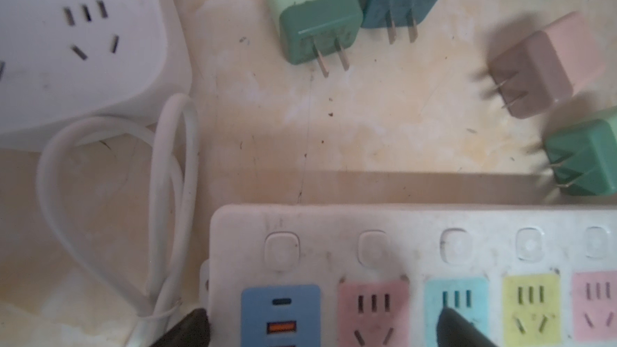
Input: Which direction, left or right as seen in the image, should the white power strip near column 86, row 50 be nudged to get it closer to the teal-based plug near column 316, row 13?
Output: right
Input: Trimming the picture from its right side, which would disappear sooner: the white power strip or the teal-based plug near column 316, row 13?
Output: the teal-based plug
